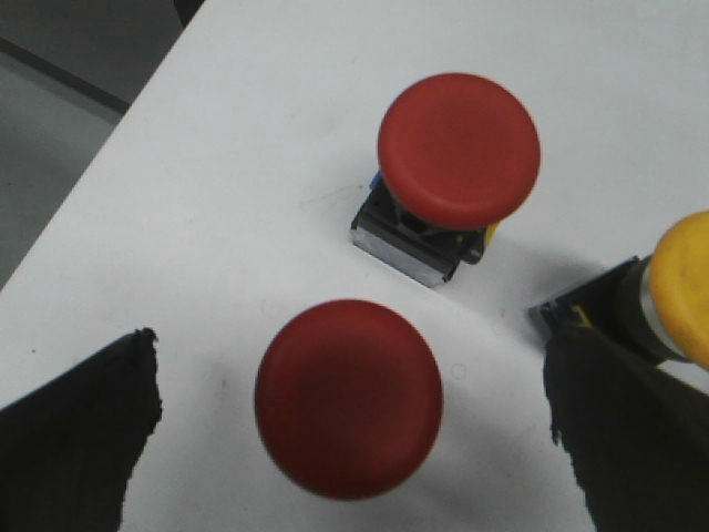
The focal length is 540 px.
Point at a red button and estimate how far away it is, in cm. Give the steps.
Location: (350, 394)
Edges: (348, 300), (348, 498)
Size in the image = 498 − 300 = 198 px
True size ≈ 3.8 cm
Distance from the camera = focal length × true size / size in the image = 540 × 3.8 / 198 = 10.4 cm
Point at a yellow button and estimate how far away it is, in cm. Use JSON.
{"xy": [680, 259], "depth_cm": 12.2}
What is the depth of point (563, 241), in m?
0.200
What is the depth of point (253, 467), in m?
0.173
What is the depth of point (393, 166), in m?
0.124
